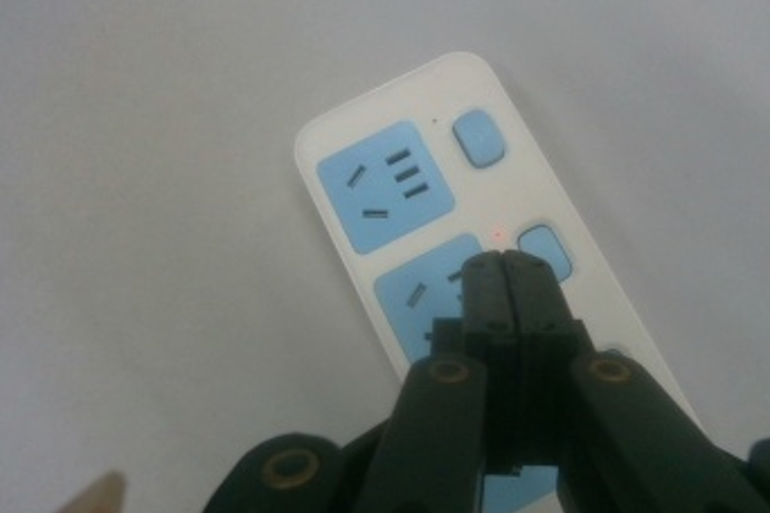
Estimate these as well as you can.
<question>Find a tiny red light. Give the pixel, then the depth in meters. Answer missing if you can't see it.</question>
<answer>(498, 232), 0.149 m</answer>
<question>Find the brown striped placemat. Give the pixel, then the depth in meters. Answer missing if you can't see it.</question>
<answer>missing</answer>
